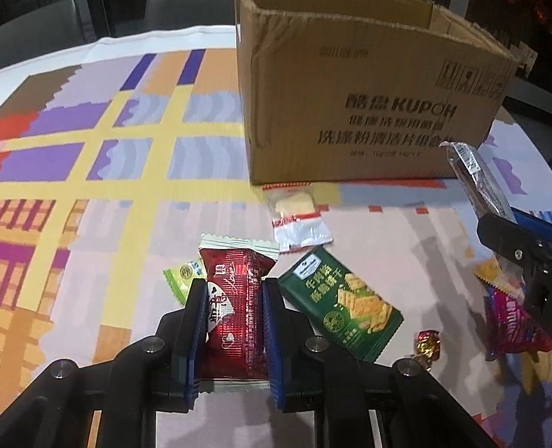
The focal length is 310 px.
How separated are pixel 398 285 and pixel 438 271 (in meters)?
0.044

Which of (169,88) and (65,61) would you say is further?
(65,61)

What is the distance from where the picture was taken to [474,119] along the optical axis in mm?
220

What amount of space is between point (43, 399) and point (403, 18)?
0.405 meters

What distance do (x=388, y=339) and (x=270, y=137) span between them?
16.8 cm

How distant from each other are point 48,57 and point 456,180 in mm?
820

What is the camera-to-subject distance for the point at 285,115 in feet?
0.667

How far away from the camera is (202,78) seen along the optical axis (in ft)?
1.252

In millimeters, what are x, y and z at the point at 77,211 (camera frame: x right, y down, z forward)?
(-179, -10, 235)

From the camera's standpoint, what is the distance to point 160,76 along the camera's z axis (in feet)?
1.267

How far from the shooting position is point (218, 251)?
12.1cm

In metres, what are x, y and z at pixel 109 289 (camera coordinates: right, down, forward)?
(-0.122, 0.050, 0.197)

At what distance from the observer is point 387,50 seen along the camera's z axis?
16.5 cm

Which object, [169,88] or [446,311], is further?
[169,88]

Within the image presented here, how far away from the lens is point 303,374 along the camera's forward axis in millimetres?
71

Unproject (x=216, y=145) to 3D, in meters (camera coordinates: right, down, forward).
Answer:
(-0.058, -0.079, 0.294)

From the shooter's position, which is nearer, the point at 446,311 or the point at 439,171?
the point at 446,311

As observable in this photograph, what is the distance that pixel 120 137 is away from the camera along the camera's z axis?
296 millimetres

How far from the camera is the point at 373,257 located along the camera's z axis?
0.760 ft

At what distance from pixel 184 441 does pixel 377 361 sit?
13.4 centimetres

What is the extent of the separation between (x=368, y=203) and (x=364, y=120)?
78mm

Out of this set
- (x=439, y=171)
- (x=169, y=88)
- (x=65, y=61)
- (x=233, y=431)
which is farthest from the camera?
(x=65, y=61)

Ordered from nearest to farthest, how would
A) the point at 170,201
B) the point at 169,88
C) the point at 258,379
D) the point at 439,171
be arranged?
the point at 258,379
the point at 170,201
the point at 439,171
the point at 169,88
